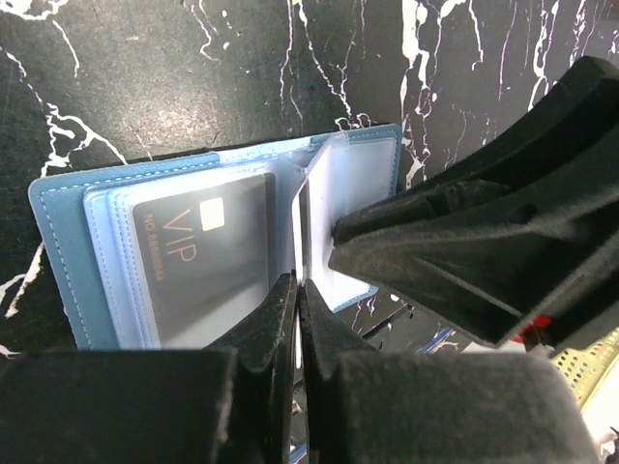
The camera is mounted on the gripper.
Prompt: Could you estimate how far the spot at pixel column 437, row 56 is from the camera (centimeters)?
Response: 19.0 cm

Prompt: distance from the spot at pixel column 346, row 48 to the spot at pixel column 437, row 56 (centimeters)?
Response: 6.3 cm

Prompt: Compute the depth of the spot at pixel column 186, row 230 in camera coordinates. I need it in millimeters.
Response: 136 mm

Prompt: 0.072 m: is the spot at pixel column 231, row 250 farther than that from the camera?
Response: yes

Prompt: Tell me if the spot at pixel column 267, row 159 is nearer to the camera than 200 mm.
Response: yes

